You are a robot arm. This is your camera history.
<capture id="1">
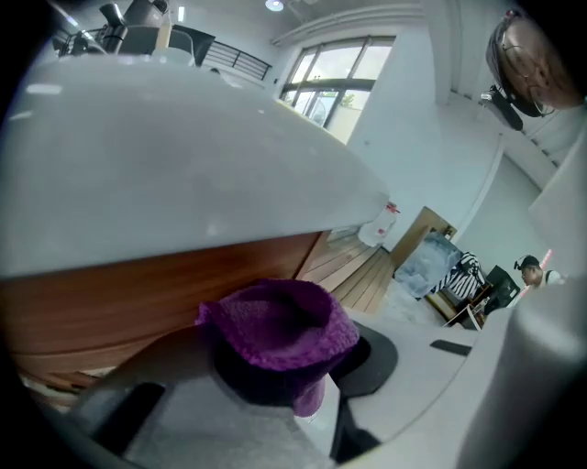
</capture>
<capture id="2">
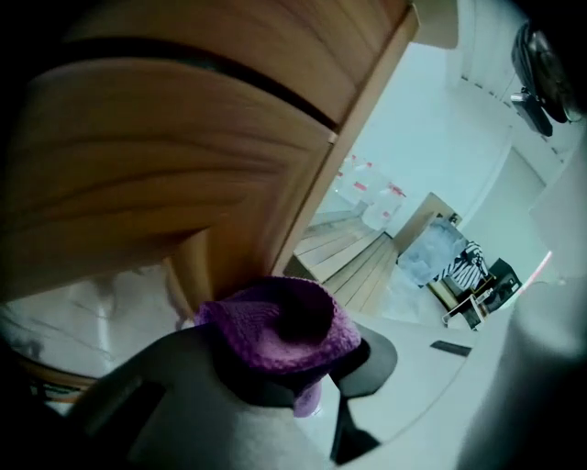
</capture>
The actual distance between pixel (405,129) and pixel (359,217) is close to 1.67 metres.
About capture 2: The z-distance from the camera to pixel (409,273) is 1.49 metres.
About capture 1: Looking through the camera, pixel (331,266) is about 0.99 metres away.
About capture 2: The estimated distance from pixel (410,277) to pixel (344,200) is 1.31 metres.
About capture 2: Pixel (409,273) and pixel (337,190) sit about 1.44 metres from each other.
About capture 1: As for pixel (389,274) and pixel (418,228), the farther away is pixel (418,228).
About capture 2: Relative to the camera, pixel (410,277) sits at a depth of 1.47 metres.
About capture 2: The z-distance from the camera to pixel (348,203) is 1.59 metres.
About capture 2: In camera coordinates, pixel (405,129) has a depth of 1.50 metres.
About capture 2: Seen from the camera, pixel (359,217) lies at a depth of 1.65 metres.
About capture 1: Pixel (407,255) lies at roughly 1.56 metres from the camera.
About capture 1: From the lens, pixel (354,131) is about 2.16 metres away.
